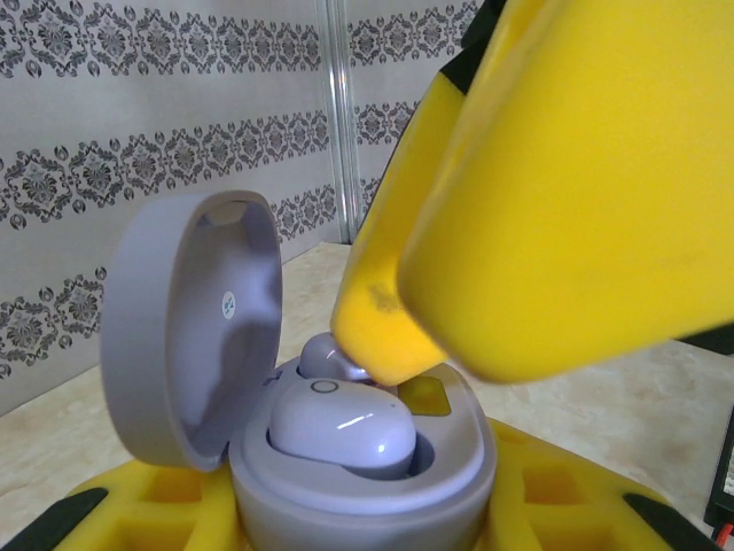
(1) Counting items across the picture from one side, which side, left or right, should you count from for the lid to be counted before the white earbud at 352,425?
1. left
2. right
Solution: 1
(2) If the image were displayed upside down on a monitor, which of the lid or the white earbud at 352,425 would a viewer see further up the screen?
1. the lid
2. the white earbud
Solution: 2
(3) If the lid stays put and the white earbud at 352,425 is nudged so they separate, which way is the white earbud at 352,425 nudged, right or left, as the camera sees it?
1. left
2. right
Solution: 2
